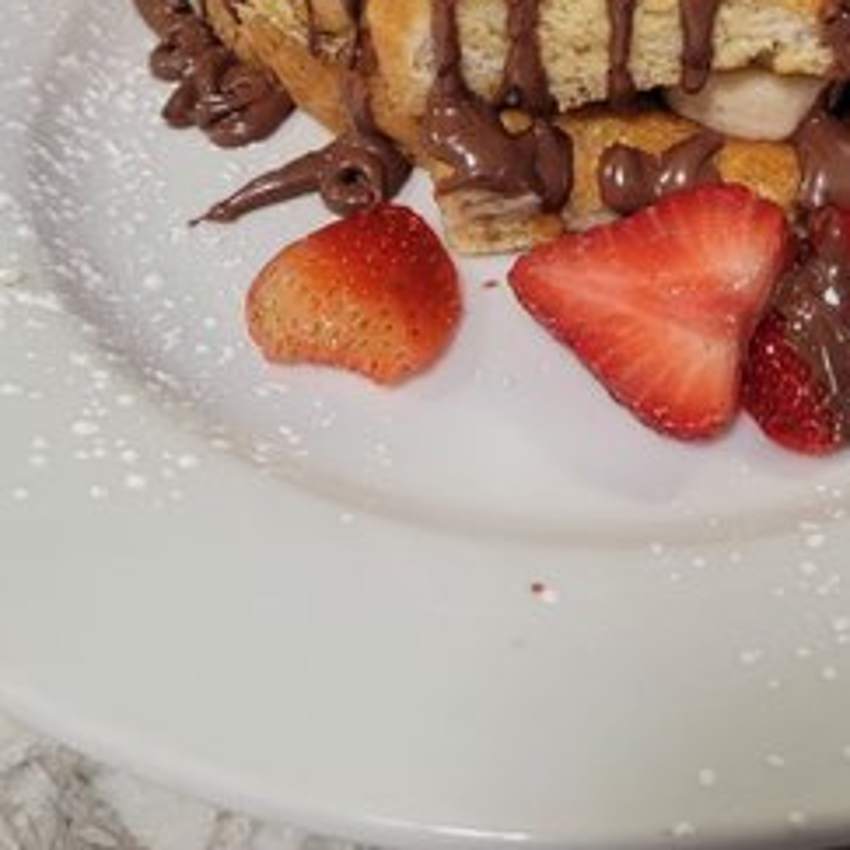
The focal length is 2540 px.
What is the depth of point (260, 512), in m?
0.36
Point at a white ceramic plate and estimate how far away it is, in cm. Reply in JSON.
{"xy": [508, 484], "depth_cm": 37.8}
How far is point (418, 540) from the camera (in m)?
0.36
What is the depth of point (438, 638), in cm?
34.2
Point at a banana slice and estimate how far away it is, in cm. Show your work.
Location: (750, 103)
Endpoints: (669, 106), (823, 92)
Size in the image = √((823 - 669)² + (106 - 92)²) = 155 px
Physical size ≈ 2.6 cm
Depth = focal length · physical size / size in the image = 2540 · 2.6 / 155 = 42.6 cm
